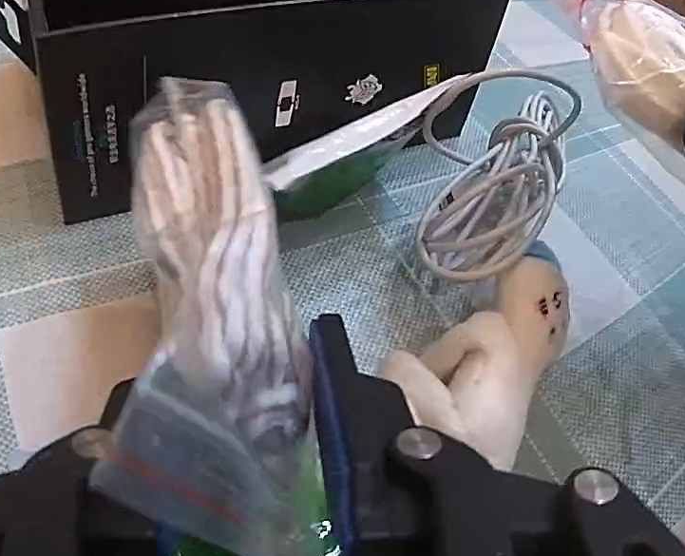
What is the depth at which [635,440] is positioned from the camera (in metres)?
0.18

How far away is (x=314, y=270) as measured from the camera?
7.68 inches

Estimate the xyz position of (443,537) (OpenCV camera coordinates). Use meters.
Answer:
(0.014, 0.033, 0.069)

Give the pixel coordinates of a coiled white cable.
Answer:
[499, 193]

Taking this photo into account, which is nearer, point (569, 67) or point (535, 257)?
point (535, 257)

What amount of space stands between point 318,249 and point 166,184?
0.09 metres

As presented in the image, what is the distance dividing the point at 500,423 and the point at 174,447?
0.09 m

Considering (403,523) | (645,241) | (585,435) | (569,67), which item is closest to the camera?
(403,523)

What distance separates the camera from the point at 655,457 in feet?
0.57

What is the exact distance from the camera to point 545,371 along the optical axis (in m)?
0.19

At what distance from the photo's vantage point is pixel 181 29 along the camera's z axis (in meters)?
0.15

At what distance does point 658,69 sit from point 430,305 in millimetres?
107

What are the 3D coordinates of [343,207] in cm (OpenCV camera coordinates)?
(0.0, -2.6, 21.7)

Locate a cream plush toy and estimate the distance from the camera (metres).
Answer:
[490, 355], 0.148 metres

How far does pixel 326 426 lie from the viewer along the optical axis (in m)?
0.10

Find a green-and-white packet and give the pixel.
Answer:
(340, 168)

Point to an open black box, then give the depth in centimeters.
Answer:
(253, 22), 15.8 centimeters

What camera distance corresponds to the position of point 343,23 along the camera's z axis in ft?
0.58

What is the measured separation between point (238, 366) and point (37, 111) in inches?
7.31

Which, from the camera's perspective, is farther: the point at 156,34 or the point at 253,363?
the point at 156,34

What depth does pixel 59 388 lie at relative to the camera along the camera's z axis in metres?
0.15
